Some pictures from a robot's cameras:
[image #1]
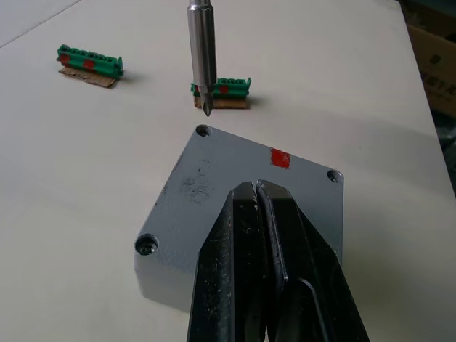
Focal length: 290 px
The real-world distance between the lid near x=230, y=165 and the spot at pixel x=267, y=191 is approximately 4.5 cm.
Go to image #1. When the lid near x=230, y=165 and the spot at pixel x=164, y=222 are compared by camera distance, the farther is the lid near x=230, y=165.
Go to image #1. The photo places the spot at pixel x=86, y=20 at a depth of 27.6 cm.
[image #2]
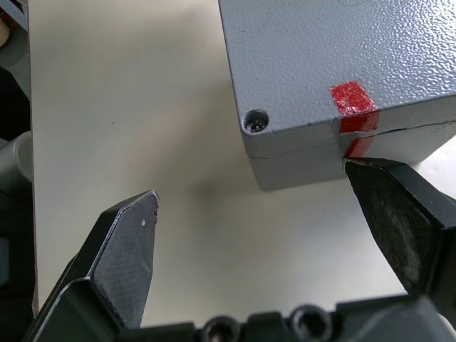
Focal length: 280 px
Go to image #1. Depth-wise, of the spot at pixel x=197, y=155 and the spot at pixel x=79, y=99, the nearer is the spot at pixel x=197, y=155.
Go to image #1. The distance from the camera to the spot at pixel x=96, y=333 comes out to 12.9 cm.
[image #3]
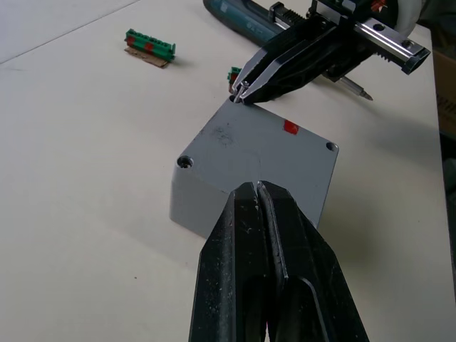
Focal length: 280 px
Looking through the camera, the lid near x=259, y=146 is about 15.1 cm away.
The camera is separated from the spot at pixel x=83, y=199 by 17.7 cm.
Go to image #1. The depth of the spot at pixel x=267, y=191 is 8.9 cm.
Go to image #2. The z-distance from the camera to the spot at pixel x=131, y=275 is 7.5 cm.
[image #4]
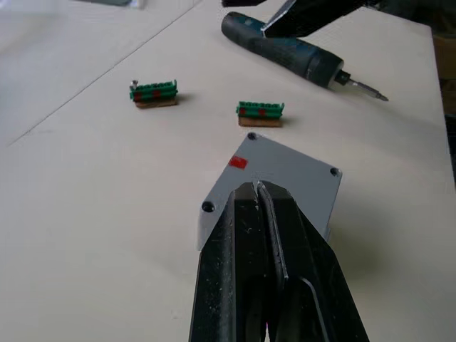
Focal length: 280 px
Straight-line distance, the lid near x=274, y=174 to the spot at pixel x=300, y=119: 14.4 cm.
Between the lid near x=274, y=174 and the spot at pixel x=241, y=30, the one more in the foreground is the lid near x=274, y=174.
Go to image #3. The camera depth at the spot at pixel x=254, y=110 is 16.7 cm.
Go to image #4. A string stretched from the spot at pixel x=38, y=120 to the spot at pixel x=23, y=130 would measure 1.6 cm.
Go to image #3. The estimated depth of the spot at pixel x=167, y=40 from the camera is 30.0 cm.
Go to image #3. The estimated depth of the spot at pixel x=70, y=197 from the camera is 17.6 cm.
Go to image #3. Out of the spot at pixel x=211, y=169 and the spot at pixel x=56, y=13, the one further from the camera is the spot at pixel x=56, y=13.
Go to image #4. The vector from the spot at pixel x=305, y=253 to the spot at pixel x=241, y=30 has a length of 36.0 cm.
